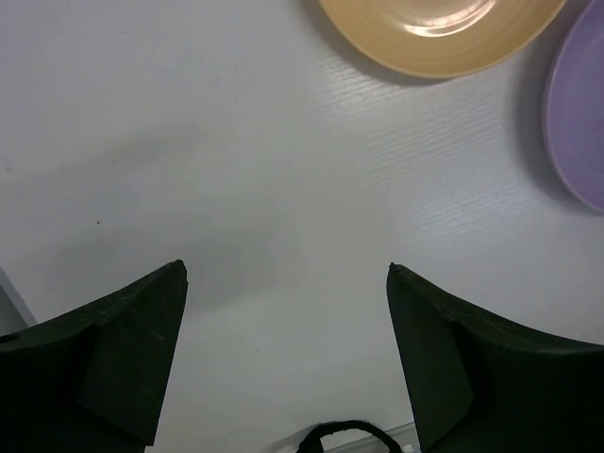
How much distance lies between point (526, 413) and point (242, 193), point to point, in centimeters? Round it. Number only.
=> 26
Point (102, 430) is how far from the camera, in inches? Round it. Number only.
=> 3
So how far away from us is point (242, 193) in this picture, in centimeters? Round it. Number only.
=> 30
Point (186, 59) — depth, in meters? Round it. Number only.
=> 0.27
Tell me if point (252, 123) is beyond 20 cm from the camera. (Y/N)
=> Y
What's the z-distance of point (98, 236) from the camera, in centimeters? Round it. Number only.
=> 30
